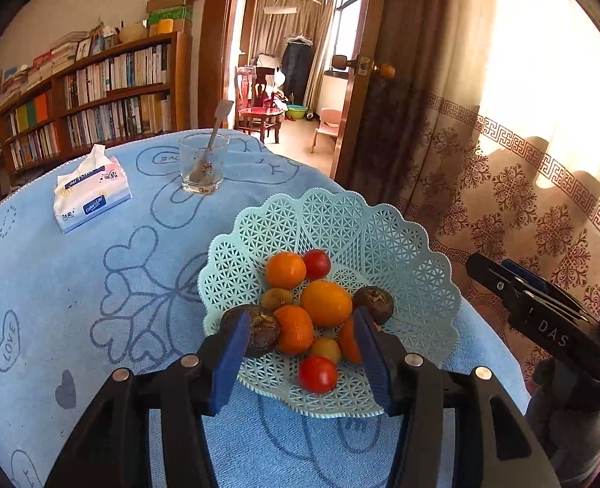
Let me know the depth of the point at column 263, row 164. 40.0 cm
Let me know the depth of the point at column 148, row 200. 30.1 cm
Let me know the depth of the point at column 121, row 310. 18.3 cm
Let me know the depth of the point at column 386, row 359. 7.6 cm
